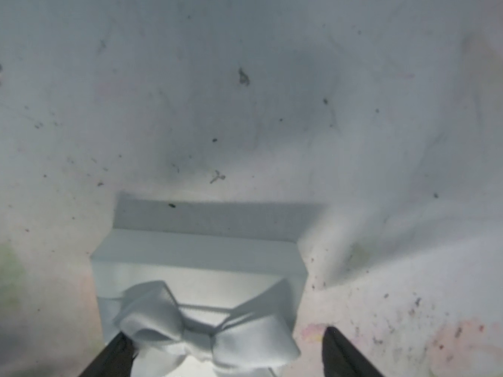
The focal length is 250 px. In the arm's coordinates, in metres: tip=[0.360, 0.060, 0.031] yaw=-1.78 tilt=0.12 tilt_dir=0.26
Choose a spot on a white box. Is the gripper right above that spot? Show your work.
White box: pixel (201, 266)
Spot straight below the gripper: (223, 339)
Offset right in the image ≈ -0.007 m
Offset up in the image ≈ 0.030 m
Image right, in the arm's axes = (cos(yaw), sin(yaw)) = (cos(-1.78), sin(-1.78)) = (-0.208, -0.978)
Image up, in the arm's axes = (-sin(yaw), cos(yaw)) = (0.978, -0.208)
Move = offset right × image right + offset up × image up = -0.007 × (-0.208, -0.978) + 0.030 × (0.978, -0.208) = (0.031, 0.001) m
New position = tip + move = (0.360, 0.060) + (0.031, 0.001) = (0.391, 0.061) m
Distance to move = √(0.031² + 0.001²) = 0.031 m
Lined up (within 0.02 m)? 0.031 ≥ 0.02, so no
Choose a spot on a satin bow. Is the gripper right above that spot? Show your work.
Satin bow: pixel (204, 331)
Spot straight below the gripper: (223, 339)
Offset right in the image ≈ -0.007 m
Offset up in the image ≈ 0.007 m
Image right, in the arm's axes = (cos(yaw), sin(yaw)) = (cos(-1.78), sin(-1.78)) = (-0.208, -0.978)
Image up, in the arm's axes = (-sin(yaw), cos(yaw)) = (0.978, -0.208)
Move = offset right × image right + offset up × image up = -0.007 × (-0.208, -0.978) + 0.007 × (0.978, -0.208) = (0.008, 0.005) m
New position = tip + move = (0.360, 0.060) + (0.008, 0.005) = (0.368, 0.065) m
Distance to move = √(0.008² + 0.005²) = 0.009 m
Lined up (within 0.02 m)? 0.009 < 0.02, so yes
